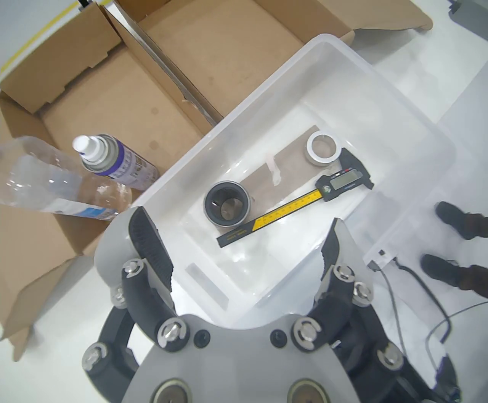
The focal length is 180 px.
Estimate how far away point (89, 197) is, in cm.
19.6
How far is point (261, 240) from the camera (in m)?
0.26
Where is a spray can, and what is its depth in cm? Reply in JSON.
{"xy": [104, 155], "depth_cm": 17.7}
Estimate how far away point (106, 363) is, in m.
0.06
